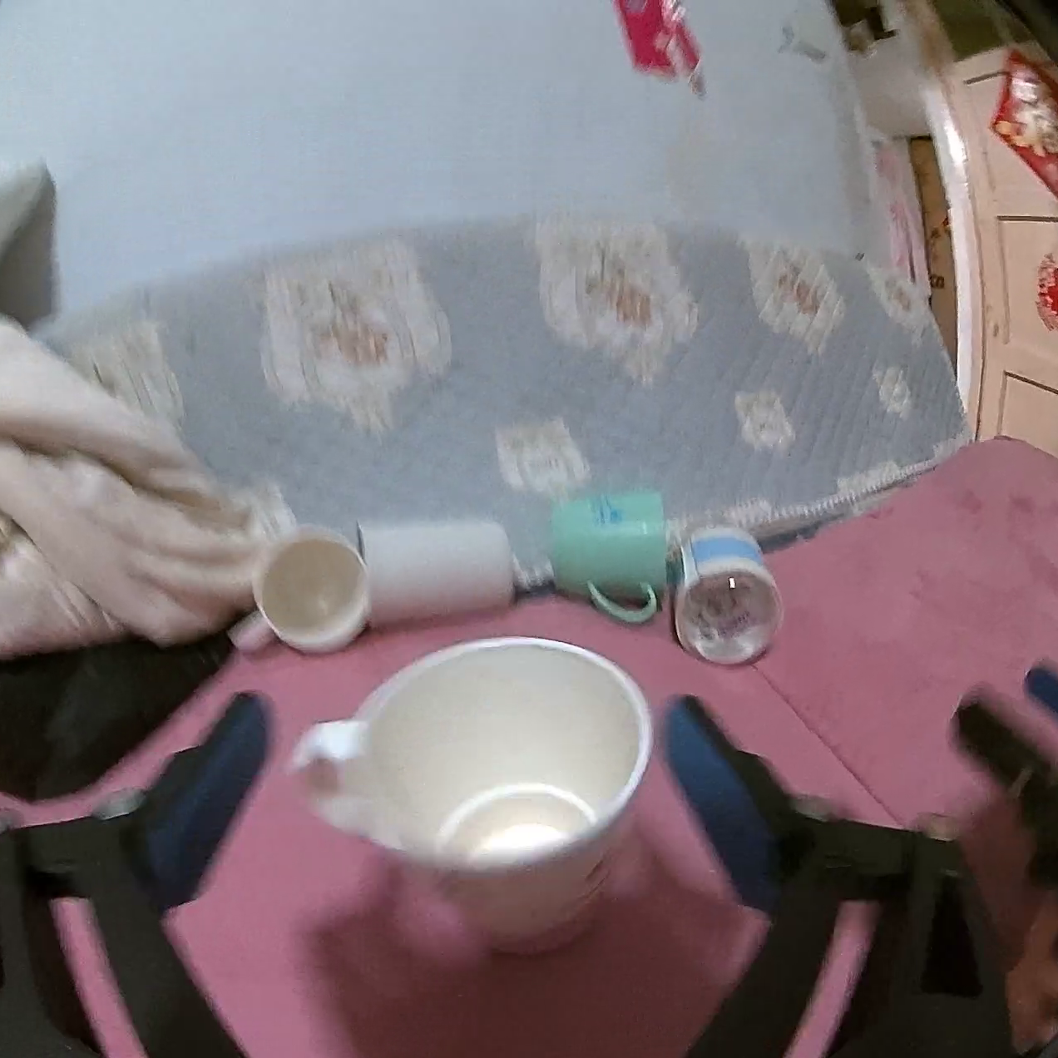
The camera sees the green mug located at 610,542 at a depth of 37 cm.
The longest measurement of the white mug located at 425,568 is around 11 cm.
The span of the white mug located at 425,568 from edge to edge is 7 cm.
